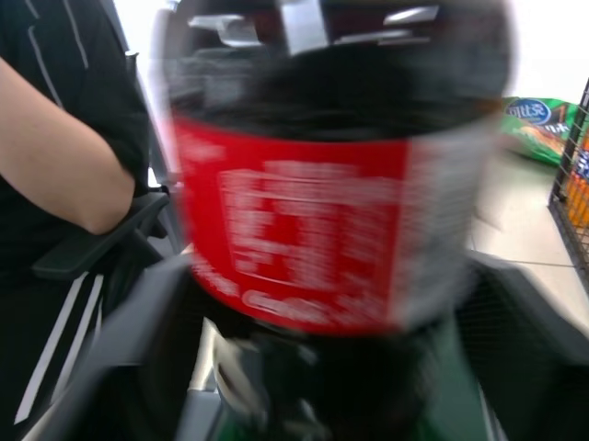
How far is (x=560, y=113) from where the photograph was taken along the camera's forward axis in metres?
0.468

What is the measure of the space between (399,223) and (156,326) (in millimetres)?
44

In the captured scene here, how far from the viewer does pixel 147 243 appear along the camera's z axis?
0.681m

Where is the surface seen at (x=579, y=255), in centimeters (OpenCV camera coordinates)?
(22.5, 2.7, 28.2)

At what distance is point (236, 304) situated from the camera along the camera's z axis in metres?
0.061

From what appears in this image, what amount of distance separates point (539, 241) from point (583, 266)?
0.147ft

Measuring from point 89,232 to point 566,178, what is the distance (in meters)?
0.605

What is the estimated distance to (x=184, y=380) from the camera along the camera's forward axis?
0.070 metres

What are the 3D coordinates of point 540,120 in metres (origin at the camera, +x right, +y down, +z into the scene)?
(0.322, -0.132, 0.467)

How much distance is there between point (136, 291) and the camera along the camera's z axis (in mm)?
68

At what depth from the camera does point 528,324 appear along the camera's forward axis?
64 millimetres

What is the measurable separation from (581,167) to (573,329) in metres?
0.306

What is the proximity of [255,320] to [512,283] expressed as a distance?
5.0 cm

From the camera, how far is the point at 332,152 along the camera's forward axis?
5.3 cm

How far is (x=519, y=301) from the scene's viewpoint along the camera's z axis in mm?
66

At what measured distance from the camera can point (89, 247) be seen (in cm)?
53.0

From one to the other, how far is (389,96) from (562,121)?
0.536 metres

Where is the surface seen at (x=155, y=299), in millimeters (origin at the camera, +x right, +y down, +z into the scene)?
(-25, 14, 65)
